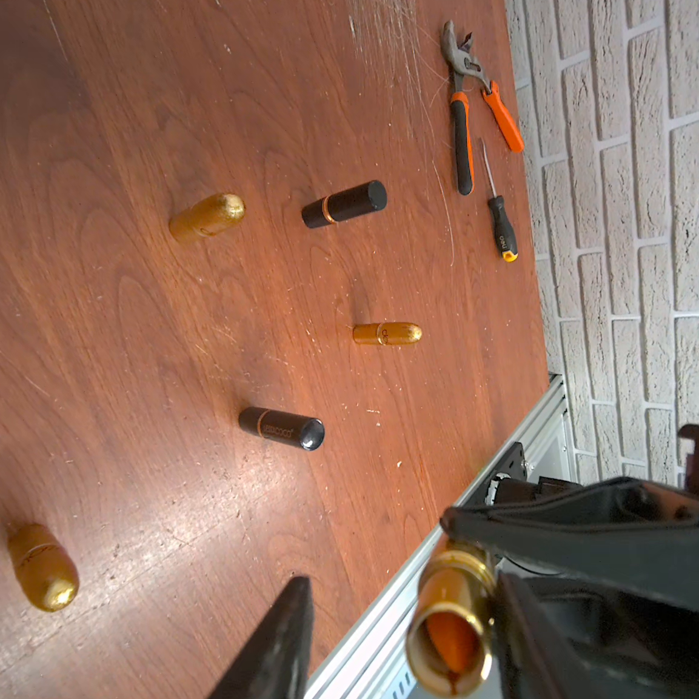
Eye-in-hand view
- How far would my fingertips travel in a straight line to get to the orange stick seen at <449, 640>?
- roughly 1.3 cm
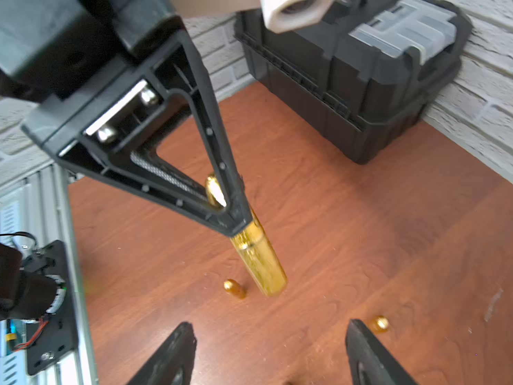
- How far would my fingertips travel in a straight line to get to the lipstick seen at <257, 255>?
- roughly 4.4 cm
